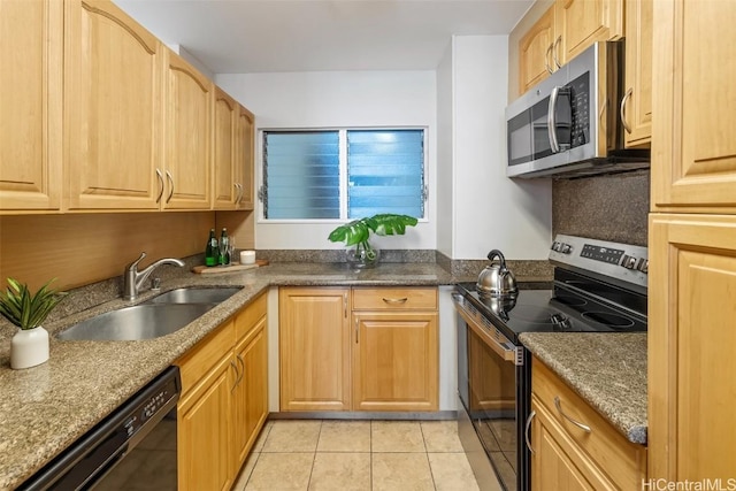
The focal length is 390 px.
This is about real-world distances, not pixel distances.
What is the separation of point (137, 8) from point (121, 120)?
1095 mm

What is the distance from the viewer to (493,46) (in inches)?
96.6

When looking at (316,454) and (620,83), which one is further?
(316,454)

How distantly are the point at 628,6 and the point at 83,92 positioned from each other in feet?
5.98

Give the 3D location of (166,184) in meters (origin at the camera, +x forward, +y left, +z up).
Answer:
(1.74, 0.90, 0.27)

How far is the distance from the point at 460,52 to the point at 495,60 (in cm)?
22

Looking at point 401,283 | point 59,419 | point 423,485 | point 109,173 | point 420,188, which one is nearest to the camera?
point 59,419

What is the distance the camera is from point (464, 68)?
8.07 ft

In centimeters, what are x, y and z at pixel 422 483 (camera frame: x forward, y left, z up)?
(188, -26, -115)

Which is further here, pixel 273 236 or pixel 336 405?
pixel 273 236

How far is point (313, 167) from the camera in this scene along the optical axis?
3174 millimetres

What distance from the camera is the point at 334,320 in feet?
7.88

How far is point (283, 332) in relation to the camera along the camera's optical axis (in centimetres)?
241

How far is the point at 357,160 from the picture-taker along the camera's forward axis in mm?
3141

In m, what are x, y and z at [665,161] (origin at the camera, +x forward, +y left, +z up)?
(0.69, -0.53, 0.15)

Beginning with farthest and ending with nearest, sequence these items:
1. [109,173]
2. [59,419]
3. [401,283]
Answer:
[401,283], [109,173], [59,419]

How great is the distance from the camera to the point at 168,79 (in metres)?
1.76

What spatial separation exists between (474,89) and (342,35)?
89cm

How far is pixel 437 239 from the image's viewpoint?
119 inches

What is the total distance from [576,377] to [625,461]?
0.19 metres

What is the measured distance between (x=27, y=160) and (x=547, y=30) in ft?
7.07

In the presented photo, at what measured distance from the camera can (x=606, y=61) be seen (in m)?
1.38

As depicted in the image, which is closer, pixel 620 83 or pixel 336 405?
pixel 620 83
